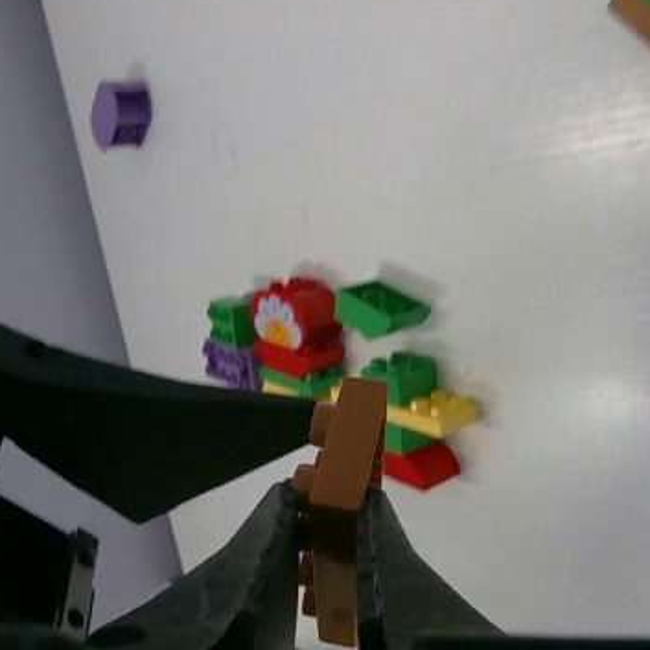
Width across the green lego at (369, 306), please. (Unit: centimetres)
Answer:
Roughly 4.6 cm.
Range to the green brick at (409, 374) (centimetres)?
Answer:
41.0 cm.
Which lies at the greater depth: the green lego at (369, 306) or the purple brick at (229, 365)?
Answer:
The purple brick sits farther back.
